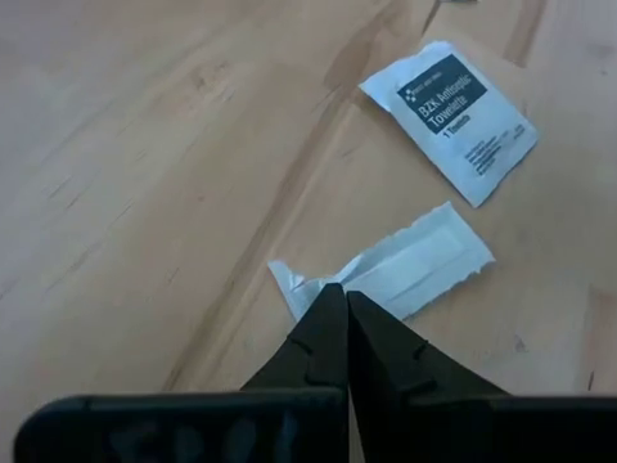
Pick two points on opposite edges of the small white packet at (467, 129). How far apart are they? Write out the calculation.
Real size ~ 4.8 cm
Opposite edges: (401, 59), (508, 171)
Size in the image = sqrt((508 - 401)**2 + (171 - 59)**2) = 155 px
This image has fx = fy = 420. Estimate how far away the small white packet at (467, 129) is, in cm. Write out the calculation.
Distance from the camera = focal length * real size / size in the image = 420 * 4.8 / 155 = 13.0 cm
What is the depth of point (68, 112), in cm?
10.2
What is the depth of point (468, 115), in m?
0.129
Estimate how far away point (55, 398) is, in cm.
8.1
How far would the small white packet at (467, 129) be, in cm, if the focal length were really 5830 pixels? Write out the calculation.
Distance from the camera = focal length * real size / size in the image = 5830 * 4.8 / 155 = 180.5 cm
